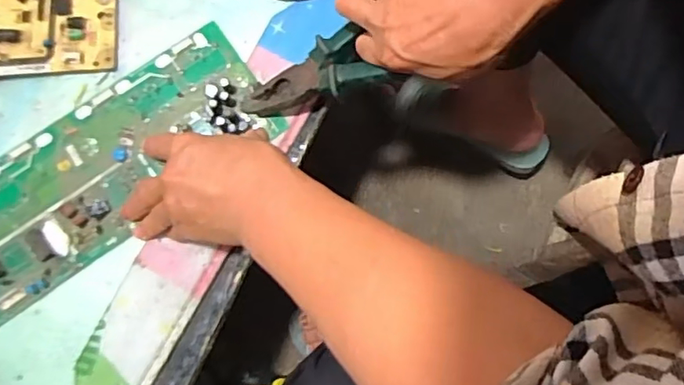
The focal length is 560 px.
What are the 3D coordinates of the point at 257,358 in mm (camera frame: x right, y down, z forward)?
(-109, 215, 743)

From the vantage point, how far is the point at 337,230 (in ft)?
0.981

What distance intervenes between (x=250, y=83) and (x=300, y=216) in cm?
19.5

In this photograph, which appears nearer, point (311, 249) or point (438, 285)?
point (438, 285)

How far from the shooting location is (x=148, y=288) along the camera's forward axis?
0.454 m

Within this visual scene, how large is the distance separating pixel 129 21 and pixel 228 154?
193mm

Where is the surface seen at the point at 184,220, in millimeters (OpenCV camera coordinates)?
(-106, 19, 384)

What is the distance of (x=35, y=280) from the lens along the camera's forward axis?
44.9 centimetres

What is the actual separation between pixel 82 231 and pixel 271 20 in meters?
0.232

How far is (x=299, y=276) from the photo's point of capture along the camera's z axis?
0.302 meters

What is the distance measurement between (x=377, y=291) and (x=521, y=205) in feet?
1.748

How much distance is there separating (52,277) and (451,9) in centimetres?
36.2

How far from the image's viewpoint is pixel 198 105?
46.6 cm

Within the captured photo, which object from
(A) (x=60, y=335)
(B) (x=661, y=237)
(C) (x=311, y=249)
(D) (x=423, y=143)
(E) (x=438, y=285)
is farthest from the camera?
(D) (x=423, y=143)

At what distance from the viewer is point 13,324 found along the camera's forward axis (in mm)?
447

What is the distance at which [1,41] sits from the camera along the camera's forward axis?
1.528 ft

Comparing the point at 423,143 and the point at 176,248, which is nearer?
the point at 176,248

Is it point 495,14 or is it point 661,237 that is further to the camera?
point 495,14

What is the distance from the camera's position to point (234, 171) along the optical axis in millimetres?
364

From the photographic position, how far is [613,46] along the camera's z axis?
1.228 ft

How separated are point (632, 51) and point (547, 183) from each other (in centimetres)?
40.1

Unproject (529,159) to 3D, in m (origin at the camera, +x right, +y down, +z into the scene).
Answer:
(0.231, -0.041, 0.685)

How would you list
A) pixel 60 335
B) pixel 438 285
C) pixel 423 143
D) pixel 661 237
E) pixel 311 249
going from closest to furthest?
1. pixel 661 237
2. pixel 438 285
3. pixel 311 249
4. pixel 60 335
5. pixel 423 143
